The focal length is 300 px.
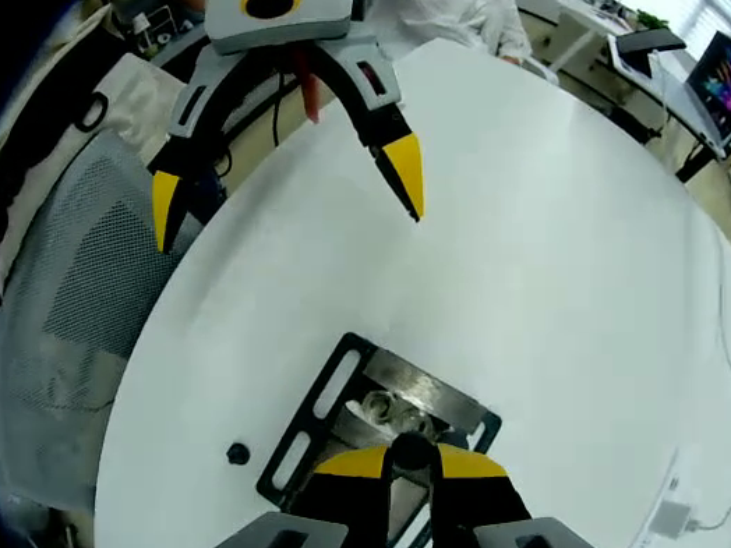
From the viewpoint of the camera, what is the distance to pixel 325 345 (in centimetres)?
21.6

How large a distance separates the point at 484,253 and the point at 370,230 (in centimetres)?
9.9

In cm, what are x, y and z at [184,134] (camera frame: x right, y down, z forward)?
(-10.6, -8.2, 13.3)

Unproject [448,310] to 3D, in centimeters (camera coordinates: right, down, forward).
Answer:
(6.4, 2.8, 22.0)

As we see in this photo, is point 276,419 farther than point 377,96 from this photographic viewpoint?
Yes

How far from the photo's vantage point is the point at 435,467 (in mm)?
84

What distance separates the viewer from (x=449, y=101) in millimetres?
316

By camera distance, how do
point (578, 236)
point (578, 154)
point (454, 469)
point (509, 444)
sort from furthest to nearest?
1. point (578, 154)
2. point (578, 236)
3. point (509, 444)
4. point (454, 469)

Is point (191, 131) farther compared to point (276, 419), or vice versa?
point (276, 419)

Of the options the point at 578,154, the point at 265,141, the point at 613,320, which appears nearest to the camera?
the point at 613,320

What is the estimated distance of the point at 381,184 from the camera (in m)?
0.266

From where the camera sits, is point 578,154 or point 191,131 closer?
point 191,131

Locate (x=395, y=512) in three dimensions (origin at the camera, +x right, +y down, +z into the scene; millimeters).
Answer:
(14, 153, 145)

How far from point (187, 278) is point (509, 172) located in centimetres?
33.5

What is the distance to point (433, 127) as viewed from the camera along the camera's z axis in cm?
29.5

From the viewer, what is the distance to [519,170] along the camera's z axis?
0.885 feet

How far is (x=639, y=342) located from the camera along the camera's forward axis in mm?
194

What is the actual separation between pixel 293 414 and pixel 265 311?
83 mm

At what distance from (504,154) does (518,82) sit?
19.6 cm

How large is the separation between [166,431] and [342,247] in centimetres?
23.3

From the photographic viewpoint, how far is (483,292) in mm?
223

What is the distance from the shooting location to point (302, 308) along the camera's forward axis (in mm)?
227

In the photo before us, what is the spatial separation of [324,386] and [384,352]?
62mm
